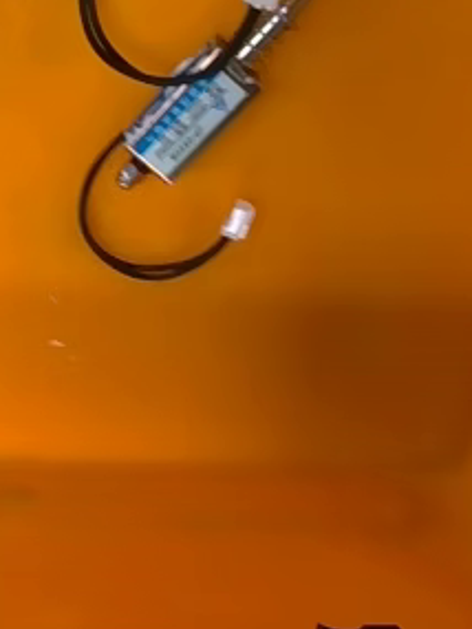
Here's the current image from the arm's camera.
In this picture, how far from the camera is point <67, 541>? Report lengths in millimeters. I'd estimate 222 mm.
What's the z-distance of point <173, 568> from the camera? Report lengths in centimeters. The camera is 21.8 cm from point <173, 568>.
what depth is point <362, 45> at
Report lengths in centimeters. Close to 19.6 cm.
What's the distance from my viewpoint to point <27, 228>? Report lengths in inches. Maybe 8.2 in.
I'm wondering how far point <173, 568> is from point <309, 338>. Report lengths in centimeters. They're about 6.7 cm apart.
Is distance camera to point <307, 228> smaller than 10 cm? No.
